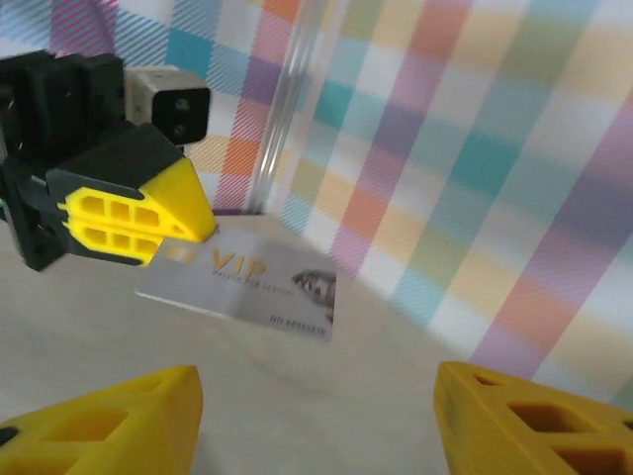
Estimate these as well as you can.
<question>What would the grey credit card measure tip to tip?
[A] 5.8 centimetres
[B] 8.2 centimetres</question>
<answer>B</answer>
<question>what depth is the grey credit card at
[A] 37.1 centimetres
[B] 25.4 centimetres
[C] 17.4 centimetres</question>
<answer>C</answer>
